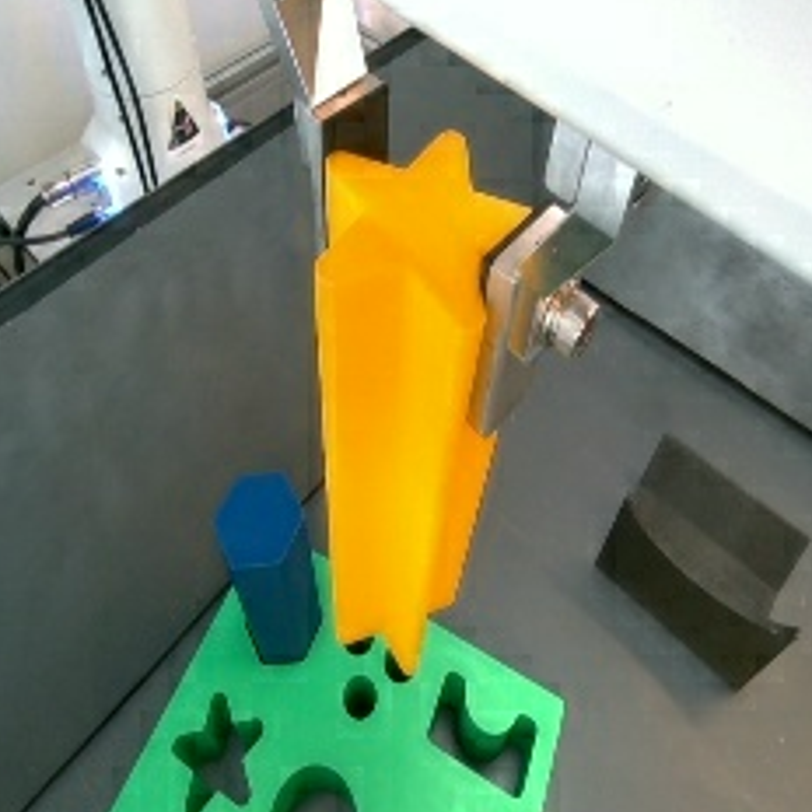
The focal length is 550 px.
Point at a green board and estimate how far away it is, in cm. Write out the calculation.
Location: (414, 757)
Edges: (162, 717), (561, 717)
Apparent size = 561 − 162 = 399 px
True size ≈ 25.5 cm
Depth = focal length × true size / apparent size = 550 × 25.5 / 399 = 35.2 cm
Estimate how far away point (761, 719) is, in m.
0.39
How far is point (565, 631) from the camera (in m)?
0.43
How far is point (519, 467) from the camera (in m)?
0.50
